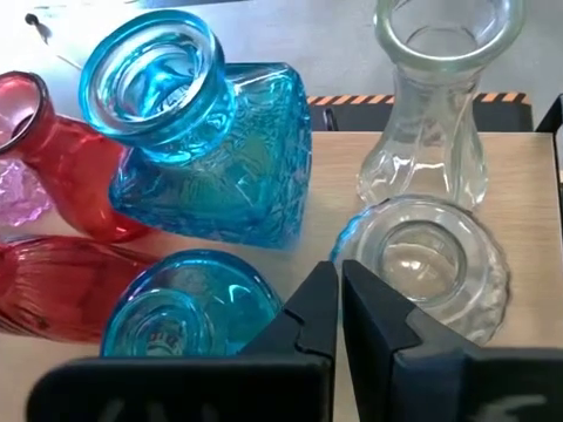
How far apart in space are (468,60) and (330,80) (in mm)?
1471

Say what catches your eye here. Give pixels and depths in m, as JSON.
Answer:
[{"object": "shelf", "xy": [524, 235], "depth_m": 0.187}, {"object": "round turquoise vase", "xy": [183, 311], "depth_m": 0.122}]

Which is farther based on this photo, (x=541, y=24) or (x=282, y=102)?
(x=541, y=24)

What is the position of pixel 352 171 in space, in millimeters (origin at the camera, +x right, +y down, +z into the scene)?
(43, -23, 225)

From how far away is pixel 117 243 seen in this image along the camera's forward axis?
0.225m

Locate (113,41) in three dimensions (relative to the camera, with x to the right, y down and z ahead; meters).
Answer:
(-0.053, -0.053, 0.121)

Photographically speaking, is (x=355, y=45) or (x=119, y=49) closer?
(x=119, y=49)

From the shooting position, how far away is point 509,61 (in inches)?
51.85

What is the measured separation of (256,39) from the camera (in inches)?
64.66

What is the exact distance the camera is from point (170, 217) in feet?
0.475

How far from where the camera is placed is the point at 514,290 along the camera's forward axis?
0.180 metres

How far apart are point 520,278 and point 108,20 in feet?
7.362

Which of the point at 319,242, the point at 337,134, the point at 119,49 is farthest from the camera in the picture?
the point at 337,134

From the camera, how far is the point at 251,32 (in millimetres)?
1663

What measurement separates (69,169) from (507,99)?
4.704 ft

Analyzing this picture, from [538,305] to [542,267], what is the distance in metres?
0.019

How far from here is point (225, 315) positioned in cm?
12.4

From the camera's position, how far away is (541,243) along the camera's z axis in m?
0.183
